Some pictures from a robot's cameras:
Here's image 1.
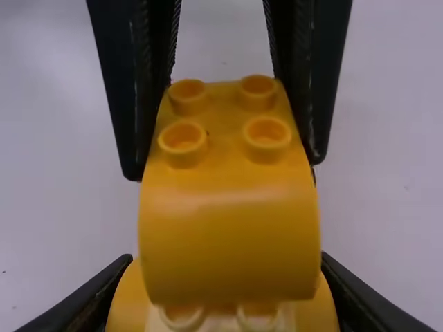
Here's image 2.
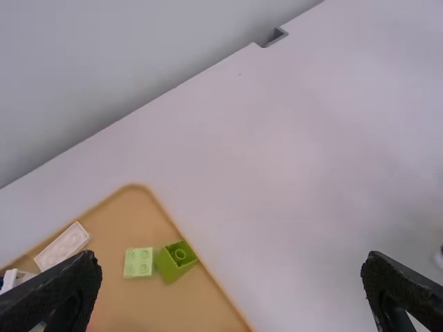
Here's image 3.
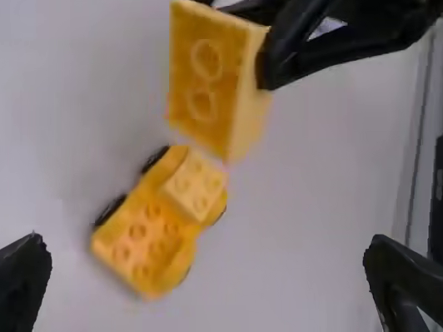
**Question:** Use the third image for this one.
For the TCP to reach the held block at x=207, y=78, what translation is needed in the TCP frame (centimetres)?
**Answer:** Head 0.1 centimetres to the right, 4.4 centimetres up and 2.8 centimetres forward.

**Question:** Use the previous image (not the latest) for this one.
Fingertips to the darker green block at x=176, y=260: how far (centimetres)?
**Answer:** Something like 23.0 centimetres.

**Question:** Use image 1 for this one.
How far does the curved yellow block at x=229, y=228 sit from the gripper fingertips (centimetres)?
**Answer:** roughly 4.9 centimetres

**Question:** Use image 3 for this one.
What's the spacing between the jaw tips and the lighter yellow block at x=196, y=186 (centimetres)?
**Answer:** 11.4 centimetres in a straight line.

